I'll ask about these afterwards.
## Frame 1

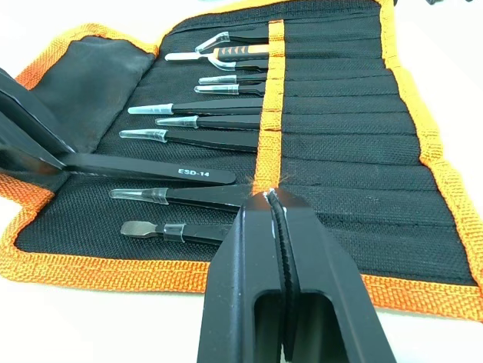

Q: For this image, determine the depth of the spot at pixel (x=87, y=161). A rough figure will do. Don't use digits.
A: fourteen centimetres
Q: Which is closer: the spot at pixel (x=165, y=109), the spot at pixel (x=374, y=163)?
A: the spot at pixel (x=374, y=163)
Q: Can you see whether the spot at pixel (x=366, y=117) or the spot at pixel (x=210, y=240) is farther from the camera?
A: the spot at pixel (x=366, y=117)
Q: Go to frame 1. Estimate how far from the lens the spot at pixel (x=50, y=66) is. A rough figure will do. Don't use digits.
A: seventeen centimetres
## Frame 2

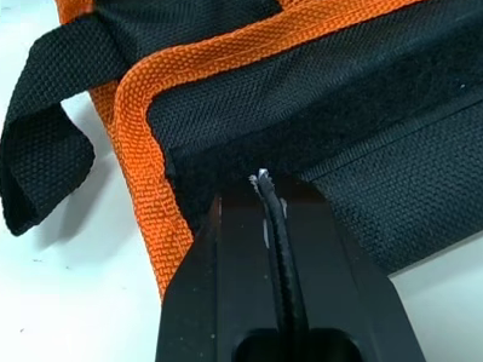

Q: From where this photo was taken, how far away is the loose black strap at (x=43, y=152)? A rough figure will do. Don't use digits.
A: eleven centimetres
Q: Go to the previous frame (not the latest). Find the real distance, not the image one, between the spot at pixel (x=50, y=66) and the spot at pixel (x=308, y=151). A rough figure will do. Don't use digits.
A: sixteen centimetres
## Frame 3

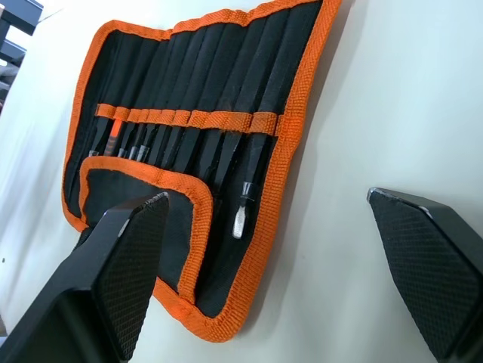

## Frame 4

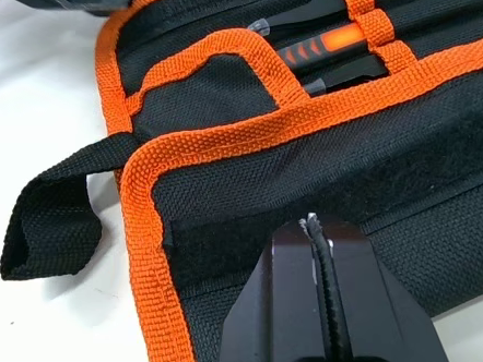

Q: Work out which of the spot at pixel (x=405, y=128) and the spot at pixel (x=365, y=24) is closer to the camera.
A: the spot at pixel (x=405, y=128)
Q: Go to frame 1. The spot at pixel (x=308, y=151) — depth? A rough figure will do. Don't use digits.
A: fourteen centimetres
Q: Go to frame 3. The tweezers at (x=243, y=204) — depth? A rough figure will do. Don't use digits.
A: twelve centimetres
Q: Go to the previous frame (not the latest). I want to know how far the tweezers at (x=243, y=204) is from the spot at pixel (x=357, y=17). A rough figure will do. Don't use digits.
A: nine centimetres
